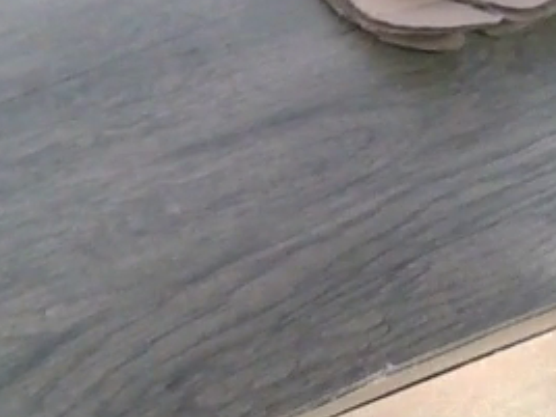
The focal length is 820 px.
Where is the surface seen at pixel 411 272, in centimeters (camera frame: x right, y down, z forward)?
(6.1, 2.9, 38.4)

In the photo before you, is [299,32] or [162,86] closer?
[162,86]

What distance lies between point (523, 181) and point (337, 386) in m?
0.15

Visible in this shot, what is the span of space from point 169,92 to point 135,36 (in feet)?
0.15

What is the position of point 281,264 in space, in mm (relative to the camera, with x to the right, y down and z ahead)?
(1, 25, 378)

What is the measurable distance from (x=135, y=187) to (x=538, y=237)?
197 mm

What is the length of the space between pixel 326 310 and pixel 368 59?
15.9cm

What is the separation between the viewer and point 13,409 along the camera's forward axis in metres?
0.33

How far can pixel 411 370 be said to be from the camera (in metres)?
0.20

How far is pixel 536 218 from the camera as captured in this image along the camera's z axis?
0.41 metres

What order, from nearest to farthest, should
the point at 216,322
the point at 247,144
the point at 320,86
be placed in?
1. the point at 216,322
2. the point at 247,144
3. the point at 320,86

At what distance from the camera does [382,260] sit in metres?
0.39

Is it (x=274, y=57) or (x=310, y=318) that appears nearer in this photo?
(x=310, y=318)

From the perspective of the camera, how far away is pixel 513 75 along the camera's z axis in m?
0.46

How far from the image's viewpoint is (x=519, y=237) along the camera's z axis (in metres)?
0.40

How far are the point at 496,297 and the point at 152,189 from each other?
0.553 feet

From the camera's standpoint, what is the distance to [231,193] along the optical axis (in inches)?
15.57

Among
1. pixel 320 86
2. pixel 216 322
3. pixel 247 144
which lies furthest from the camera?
pixel 320 86

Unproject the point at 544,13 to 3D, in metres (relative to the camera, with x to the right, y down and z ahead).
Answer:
(0.147, -0.109, 0.453)

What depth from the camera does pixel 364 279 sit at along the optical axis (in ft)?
1.24

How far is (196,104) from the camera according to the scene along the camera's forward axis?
1.390 ft

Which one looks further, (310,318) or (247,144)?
(247,144)

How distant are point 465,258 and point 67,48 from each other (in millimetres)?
235
